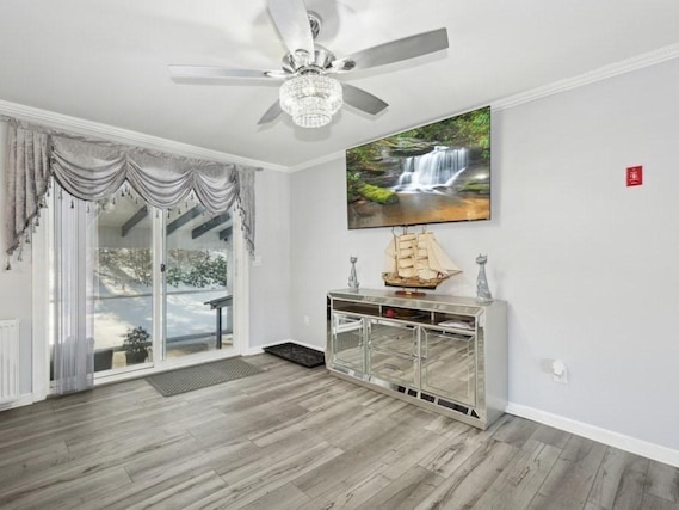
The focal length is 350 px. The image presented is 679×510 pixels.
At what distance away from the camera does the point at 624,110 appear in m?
2.35

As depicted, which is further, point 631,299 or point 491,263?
point 491,263

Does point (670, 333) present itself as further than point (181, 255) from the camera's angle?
No

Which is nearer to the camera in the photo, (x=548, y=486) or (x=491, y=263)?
(x=548, y=486)

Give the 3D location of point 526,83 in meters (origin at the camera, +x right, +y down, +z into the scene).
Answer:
(1.34, -1.24, 2.57)

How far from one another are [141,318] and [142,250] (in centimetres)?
72

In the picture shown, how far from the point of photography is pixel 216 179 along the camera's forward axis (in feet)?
12.9

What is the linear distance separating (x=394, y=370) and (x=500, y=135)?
2153 mm

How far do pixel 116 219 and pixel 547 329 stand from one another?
395cm

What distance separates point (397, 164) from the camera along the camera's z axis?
3395 mm

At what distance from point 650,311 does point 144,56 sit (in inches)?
139

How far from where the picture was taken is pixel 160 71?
2297mm

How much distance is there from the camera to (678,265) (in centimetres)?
217

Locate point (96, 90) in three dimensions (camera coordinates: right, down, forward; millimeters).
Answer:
(-1820, -1230, 2528)

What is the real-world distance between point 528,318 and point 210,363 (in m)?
3.26

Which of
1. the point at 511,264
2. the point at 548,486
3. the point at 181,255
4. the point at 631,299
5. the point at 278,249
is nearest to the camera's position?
the point at 548,486

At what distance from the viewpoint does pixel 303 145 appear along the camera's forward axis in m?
3.84

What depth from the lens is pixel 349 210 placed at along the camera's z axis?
391 cm

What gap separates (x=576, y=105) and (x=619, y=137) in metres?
0.37

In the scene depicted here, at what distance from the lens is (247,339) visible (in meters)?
4.31

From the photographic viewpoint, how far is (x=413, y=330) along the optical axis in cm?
292

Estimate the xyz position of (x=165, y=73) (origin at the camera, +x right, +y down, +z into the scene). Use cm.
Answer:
(-119, -124, 233)

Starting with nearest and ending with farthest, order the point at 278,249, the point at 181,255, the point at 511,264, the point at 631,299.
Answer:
1. the point at 631,299
2. the point at 511,264
3. the point at 181,255
4. the point at 278,249
